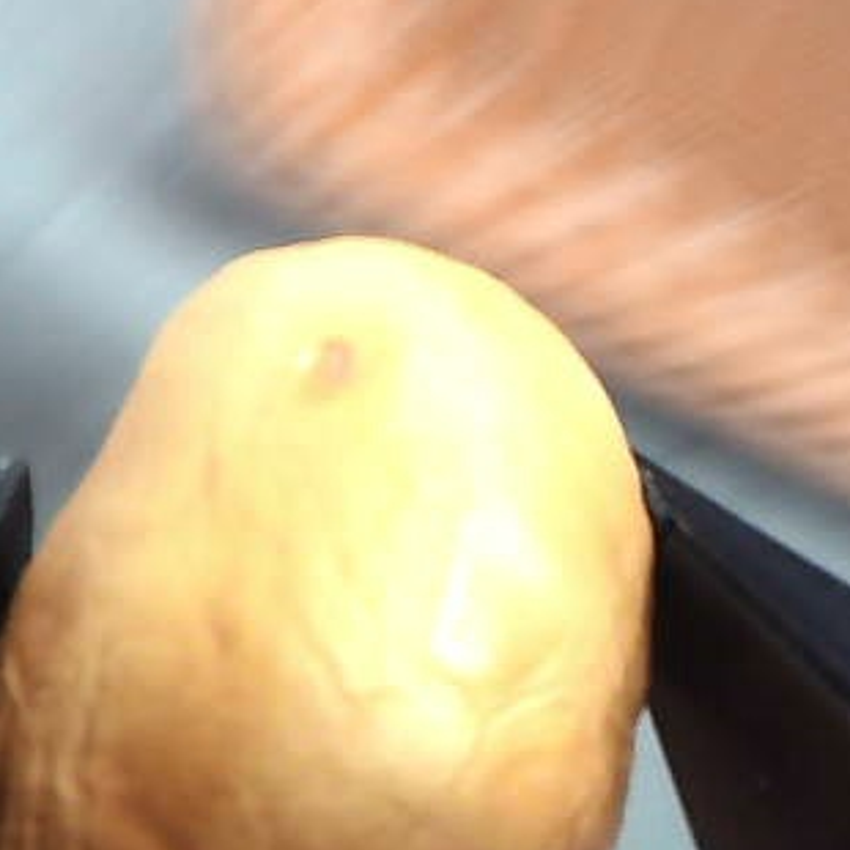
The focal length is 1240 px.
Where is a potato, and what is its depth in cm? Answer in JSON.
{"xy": [327, 607], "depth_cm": 8.5}
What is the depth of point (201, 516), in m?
0.094
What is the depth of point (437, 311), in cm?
10.3
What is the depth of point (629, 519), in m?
0.105
